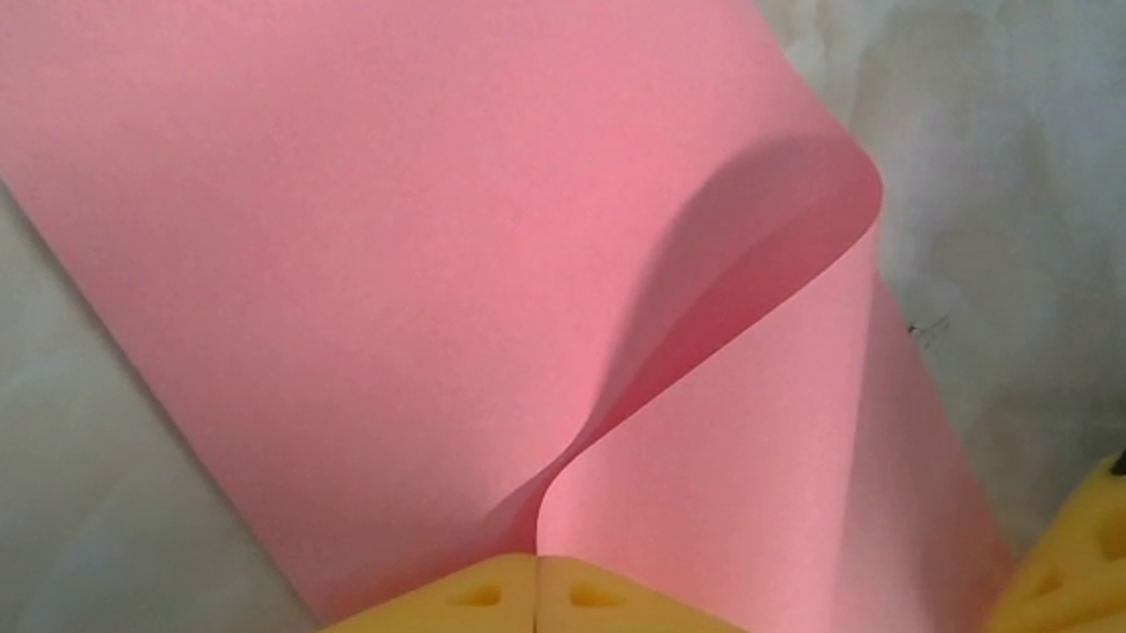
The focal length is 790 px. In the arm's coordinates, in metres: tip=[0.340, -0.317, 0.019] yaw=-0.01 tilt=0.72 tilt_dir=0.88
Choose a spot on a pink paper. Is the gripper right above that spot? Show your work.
Pink paper: at (411, 131)
Going straight down, the gripper lands at: (527, 592)
Gap right in the picture ≈ -0.016 m
Gap up in the picture ≈ 0.055 m
Picture right, in the arm's axes = (cos(yaw), sin(yaw)) = (cos(-0.01), sin(-0.01)) = (1.000, -0.010)
Picture up, in the arm's axes = (-sin(yaw), cos(yaw)) = (0.010, 1.000)
Move = gap right * picture right + gap up * picture up = -0.016 * (1.000, -0.010) + 0.055 * (0.010, 1.000) = (-0.015, 0.055) m
Target = tip + move = (0.340, -0.317) + (-0.015, 0.055) = (0.325, -0.262) m
Length of the move = sqrt((-0.015)^2 + 0.055^2) = 0.057 m
Lined up (within 0.02 m)? 0.057 >= 0.02, so no
